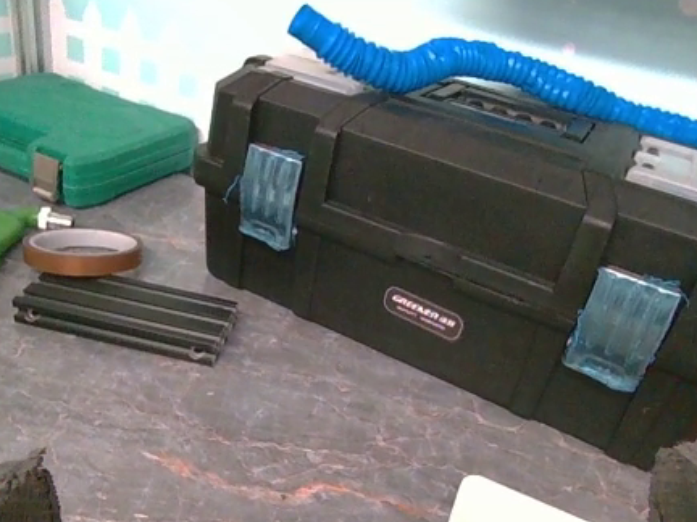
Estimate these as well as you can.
Operator: If I drew a straight line from the surface at (229, 458) to the surface at (294, 210), how long would it be?
Robot: roughly 7.0 in
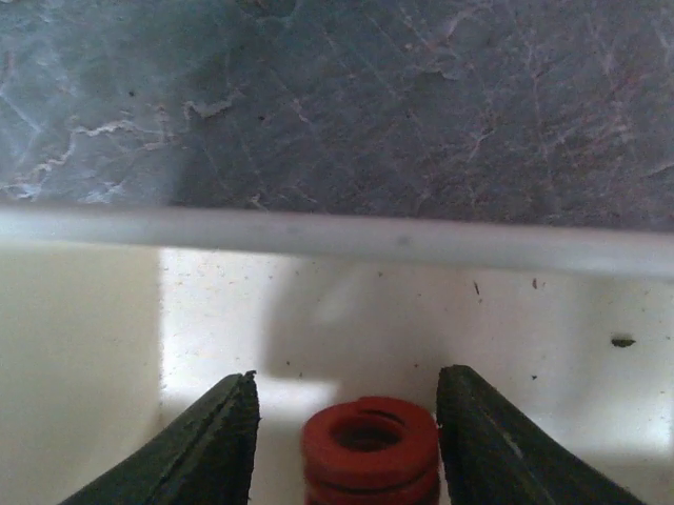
Operator: If I drew a straight line from the surface at (613, 354) to the surface at (288, 322), how long would it be?
Robot: roughly 3.1 in
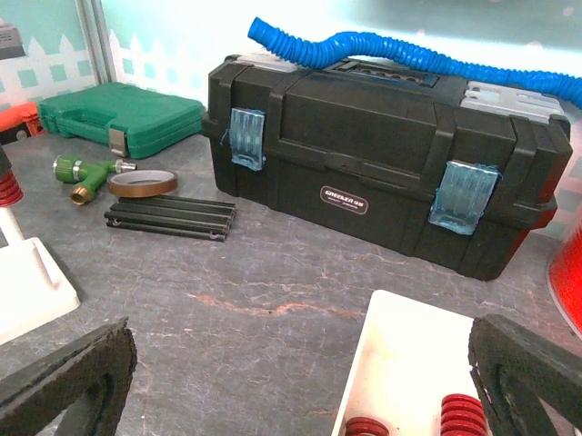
Operator: If I drew a straight line from the surface at (355, 239) to the surface at (117, 118), how long would it be?
Robot: roughly 17.5 in
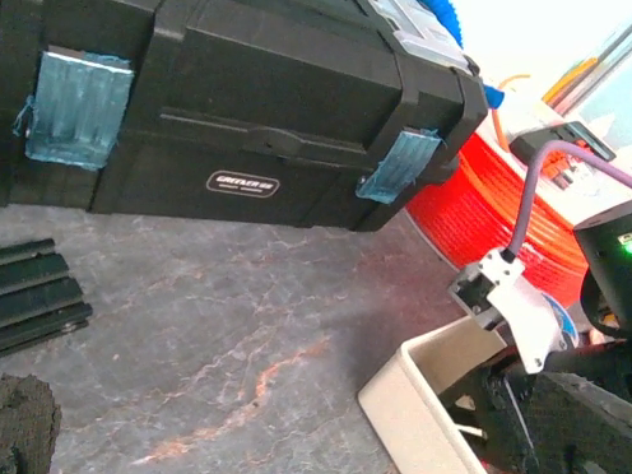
Operator: If I drew a straight line from the surface at (488, 314) to the surface at (233, 32), how long would it be?
Robot: roughly 9.0 in
